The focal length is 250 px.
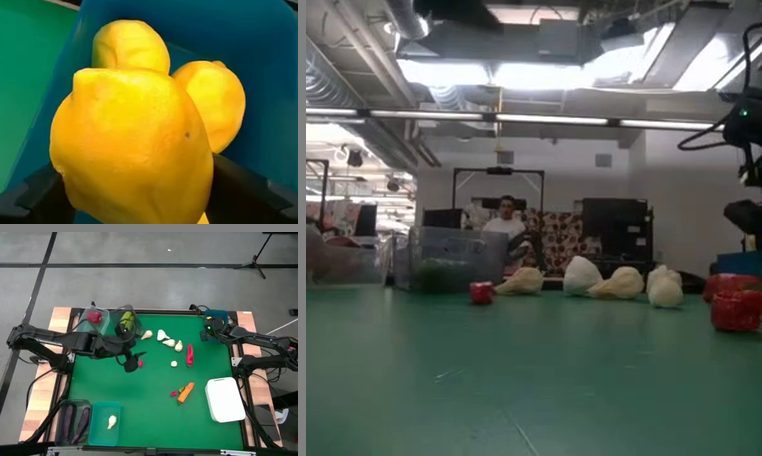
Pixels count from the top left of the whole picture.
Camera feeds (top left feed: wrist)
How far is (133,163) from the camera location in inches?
2.76

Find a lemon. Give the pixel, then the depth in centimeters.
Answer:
[133, 154], 7.1 centimeters

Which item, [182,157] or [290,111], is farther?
[290,111]

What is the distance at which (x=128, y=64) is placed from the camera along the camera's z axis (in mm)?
141

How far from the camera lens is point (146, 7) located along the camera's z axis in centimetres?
18.7

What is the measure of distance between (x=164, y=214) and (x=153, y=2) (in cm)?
15.4

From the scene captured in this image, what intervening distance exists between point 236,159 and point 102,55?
108mm

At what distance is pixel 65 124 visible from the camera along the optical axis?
0.08 m

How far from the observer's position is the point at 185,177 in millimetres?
77

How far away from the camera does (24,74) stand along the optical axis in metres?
0.17

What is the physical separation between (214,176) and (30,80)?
0.14 m

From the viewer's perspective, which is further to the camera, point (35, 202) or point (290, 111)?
point (290, 111)

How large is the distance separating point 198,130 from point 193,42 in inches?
5.76

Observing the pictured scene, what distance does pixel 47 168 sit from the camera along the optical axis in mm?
79

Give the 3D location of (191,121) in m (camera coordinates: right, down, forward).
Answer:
(0.013, 0.003, 0.080)

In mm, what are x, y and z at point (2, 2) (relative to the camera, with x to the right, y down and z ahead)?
(-117, -88, 186)

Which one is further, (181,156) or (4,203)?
(181,156)

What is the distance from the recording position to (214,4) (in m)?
0.18
